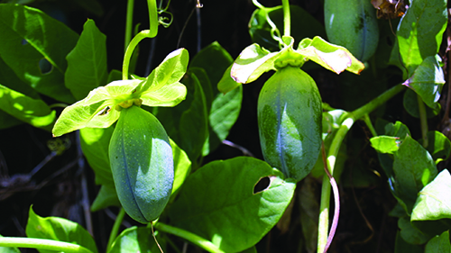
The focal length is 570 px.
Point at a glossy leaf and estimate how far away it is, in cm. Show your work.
Position in the image: (232, 203)
Opposite edges: (170, 215), (293, 190)
Apparent size = sqrt((293 - 170)^2 + (215 - 190)^2) = 126 px
Real size ≈ 7.8 cm
Distance = focal length * real size / apparent size = 570 * 7.8 / 126 = 35.3 cm
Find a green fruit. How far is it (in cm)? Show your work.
Position in the image: (141, 164)
Opposite edges: (134, 105), (148, 221)
Apparent size = sqrt((148 - 134)^2 + (221 - 105)^2) = 117 px
Real size ≈ 6.1 cm
Distance = focal length * real size / apparent size = 570 * 6.1 / 117 = 29.7 cm
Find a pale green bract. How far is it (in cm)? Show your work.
Position in the image: (126, 92)
Opposite edges: (52, 130), (186, 68)
Apparent size = sqrt((186 - 52)^2 + (130 - 68)^2) = 148 px
Real size ≈ 7.8 cm
Distance = focal length * real size / apparent size = 570 * 7.8 / 148 = 30.0 cm
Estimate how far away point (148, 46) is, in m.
0.470
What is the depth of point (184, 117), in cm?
38.8
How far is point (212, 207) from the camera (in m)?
0.360
